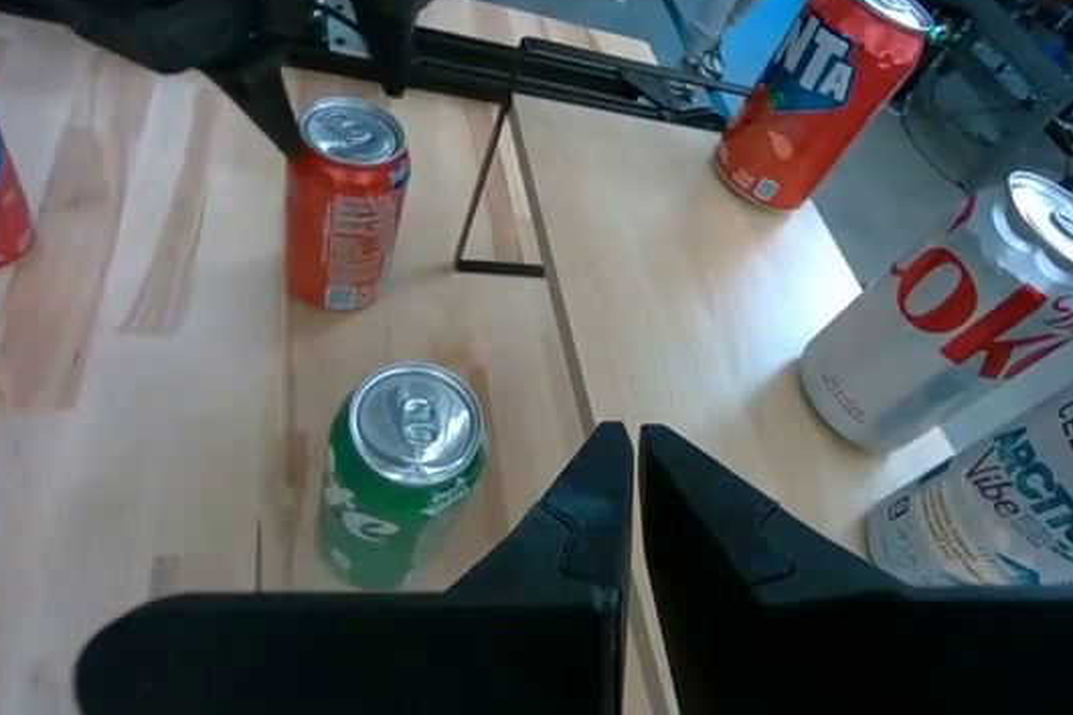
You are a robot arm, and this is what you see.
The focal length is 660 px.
Next, the distance between the orange-red can located at column 843, row 63 and the green Sprite can located at column 407, row 438. [centimeters]
=> 27.0
Would you say the green Sprite can located at column 407, row 438 or the orange-red can located at column 843, row 63 is farther from the camera?
=> orange-red can
Please work out how wide the green Sprite can located at column 407, row 438 is. [centimeters]
=> 5.7
